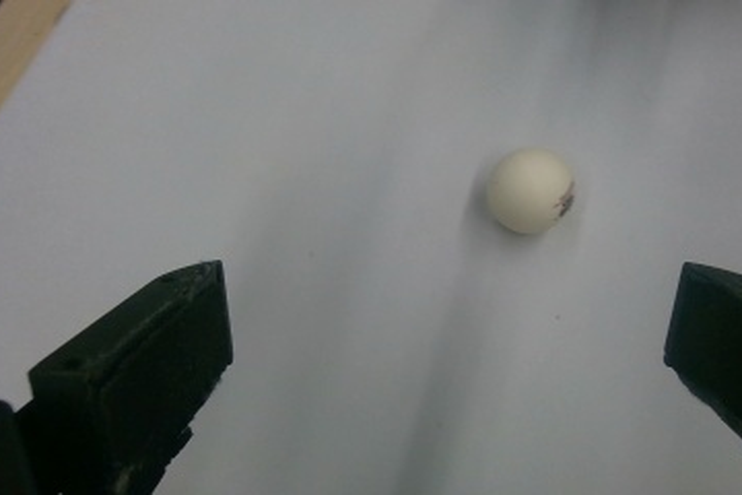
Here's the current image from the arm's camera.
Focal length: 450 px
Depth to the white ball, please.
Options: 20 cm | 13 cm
20 cm
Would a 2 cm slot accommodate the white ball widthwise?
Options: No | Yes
No
